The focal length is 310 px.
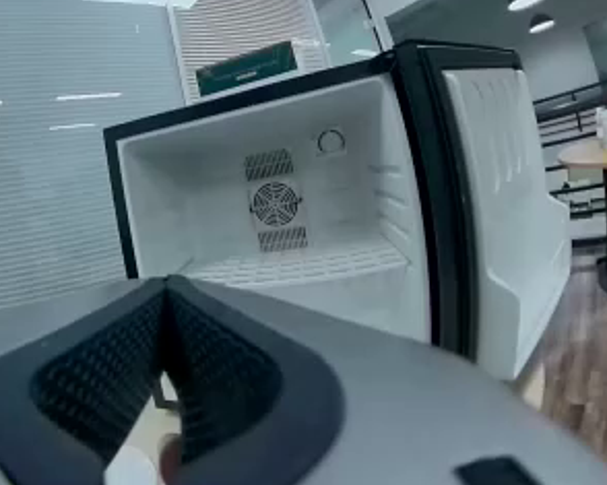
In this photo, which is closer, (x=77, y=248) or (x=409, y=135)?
(x=409, y=135)

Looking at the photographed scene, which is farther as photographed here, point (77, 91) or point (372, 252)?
point (77, 91)

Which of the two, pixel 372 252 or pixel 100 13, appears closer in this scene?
pixel 372 252

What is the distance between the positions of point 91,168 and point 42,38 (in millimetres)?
582

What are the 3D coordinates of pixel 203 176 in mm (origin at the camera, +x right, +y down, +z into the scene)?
(-192, -125, 591)

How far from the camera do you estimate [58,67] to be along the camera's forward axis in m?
0.785

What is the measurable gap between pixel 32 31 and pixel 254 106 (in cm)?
114.3

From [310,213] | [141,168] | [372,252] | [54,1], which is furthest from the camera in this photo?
[54,1]

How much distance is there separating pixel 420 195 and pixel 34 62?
1274 millimetres

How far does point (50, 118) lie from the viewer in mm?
804

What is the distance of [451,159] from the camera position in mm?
344

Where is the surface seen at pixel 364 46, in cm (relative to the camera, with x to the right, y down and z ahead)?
(60.3, -151.2, 233.2)

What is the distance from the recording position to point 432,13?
236.3cm

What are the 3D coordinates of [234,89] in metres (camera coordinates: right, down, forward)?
(-0.092, -0.223, 0.422)

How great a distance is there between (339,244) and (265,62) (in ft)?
1.108

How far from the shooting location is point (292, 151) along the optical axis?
0.579 meters

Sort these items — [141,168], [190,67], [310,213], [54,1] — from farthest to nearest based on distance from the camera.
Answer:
[190,67]
[54,1]
[310,213]
[141,168]

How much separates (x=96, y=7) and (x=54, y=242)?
1.020 m

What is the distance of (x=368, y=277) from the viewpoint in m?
0.473

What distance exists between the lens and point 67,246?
928 millimetres

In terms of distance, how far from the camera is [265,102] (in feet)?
1.184

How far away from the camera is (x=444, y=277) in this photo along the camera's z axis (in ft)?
1.284

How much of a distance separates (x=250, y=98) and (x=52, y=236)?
976 millimetres
